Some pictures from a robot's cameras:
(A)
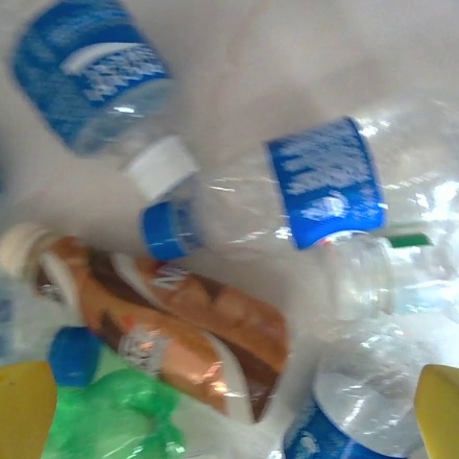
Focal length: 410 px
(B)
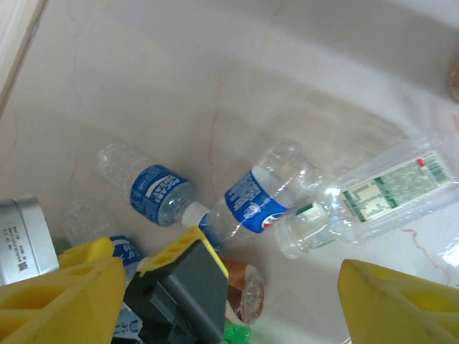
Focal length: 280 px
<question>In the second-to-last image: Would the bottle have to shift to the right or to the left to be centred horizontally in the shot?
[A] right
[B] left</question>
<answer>[B] left</answer>
